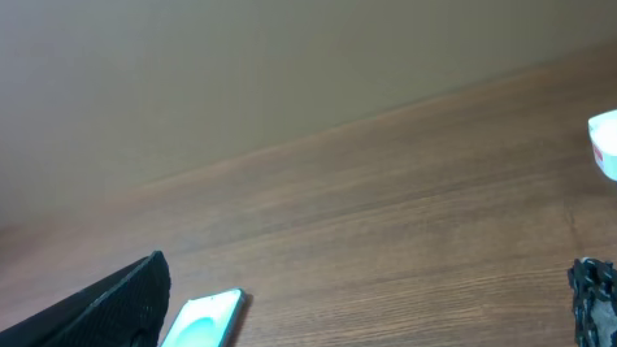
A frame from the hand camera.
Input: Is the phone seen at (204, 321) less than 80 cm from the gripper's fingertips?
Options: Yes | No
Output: Yes
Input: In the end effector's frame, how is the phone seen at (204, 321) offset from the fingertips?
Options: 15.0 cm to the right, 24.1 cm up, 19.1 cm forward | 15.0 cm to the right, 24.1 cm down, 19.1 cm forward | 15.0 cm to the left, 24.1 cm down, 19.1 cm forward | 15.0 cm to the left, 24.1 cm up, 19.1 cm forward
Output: 15.0 cm to the left, 24.1 cm down, 19.1 cm forward
